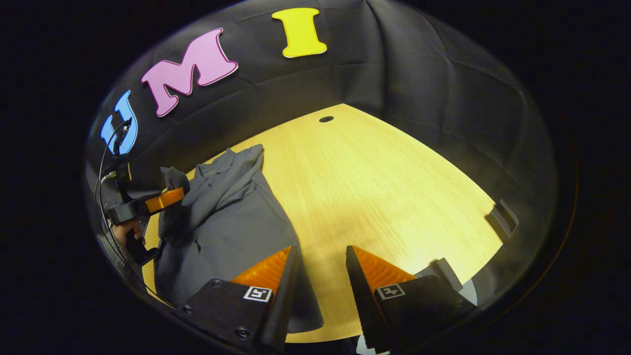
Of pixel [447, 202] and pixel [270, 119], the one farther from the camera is pixel [270, 119].
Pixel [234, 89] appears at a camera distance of 16.1in.
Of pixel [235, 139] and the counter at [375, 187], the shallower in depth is the counter at [375, 187].
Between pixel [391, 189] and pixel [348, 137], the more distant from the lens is pixel [348, 137].
